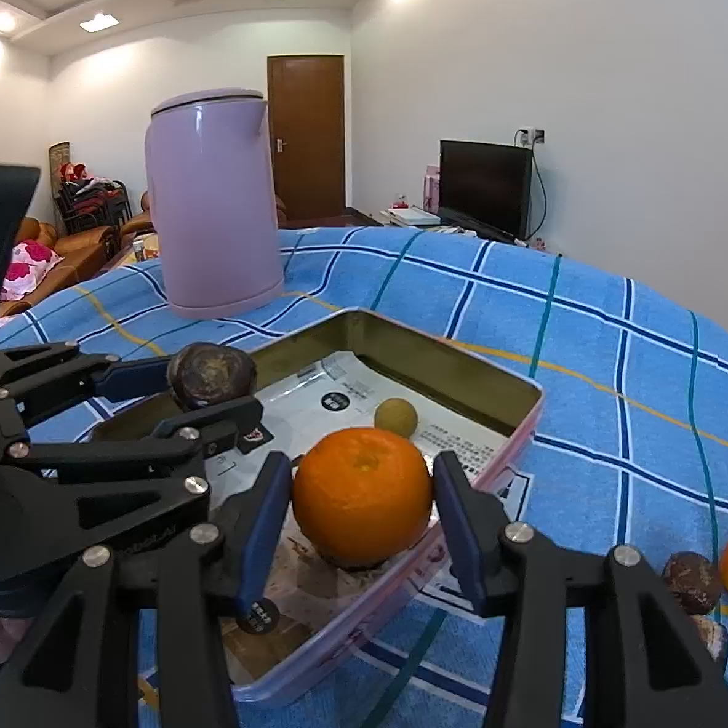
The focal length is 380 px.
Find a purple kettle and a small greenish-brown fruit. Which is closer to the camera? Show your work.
Purple kettle: at (207, 143), depth ≈ 27.7 cm
Small greenish-brown fruit: at (394, 416), depth ≈ 20.9 cm
Depths: 20.9 < 27.7
Closer to the camera: small greenish-brown fruit
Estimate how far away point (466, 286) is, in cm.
34.3
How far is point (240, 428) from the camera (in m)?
0.157
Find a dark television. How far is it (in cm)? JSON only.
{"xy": [484, 176], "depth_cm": 169.5}
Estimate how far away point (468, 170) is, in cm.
180.4
